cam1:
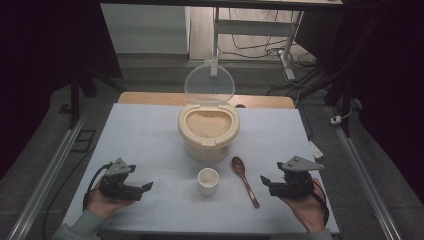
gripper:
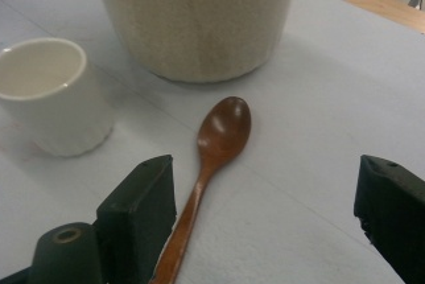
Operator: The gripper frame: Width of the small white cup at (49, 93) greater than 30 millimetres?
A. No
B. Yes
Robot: B. Yes
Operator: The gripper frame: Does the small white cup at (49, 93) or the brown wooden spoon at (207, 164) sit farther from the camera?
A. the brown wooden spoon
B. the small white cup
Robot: A. the brown wooden spoon
